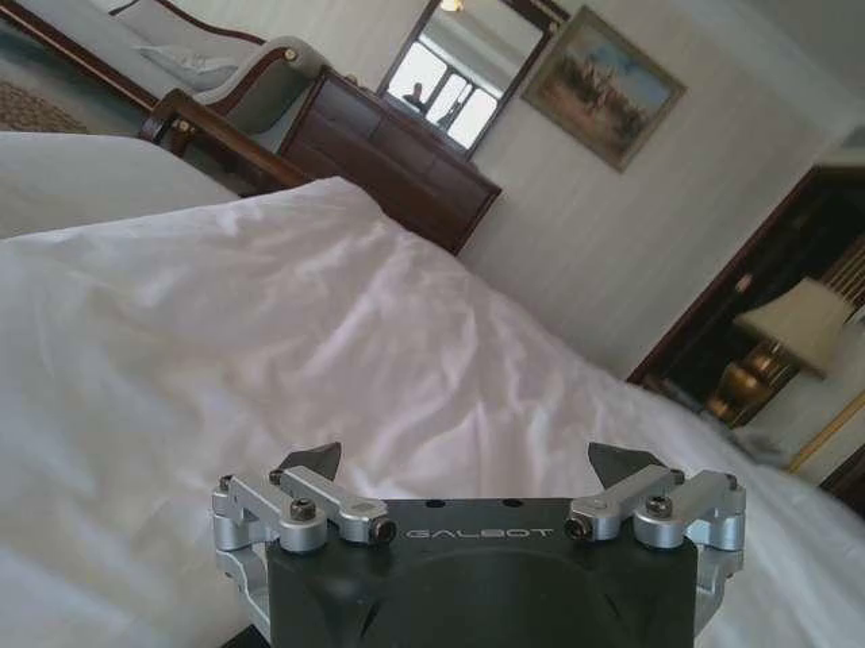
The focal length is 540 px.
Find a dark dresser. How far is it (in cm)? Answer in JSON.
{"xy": [346, 134], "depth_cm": 287.4}
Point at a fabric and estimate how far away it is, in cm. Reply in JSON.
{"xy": [181, 347], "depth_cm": 43.4}
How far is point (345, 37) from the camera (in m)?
3.13
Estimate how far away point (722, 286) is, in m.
3.40
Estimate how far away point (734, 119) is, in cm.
321.7
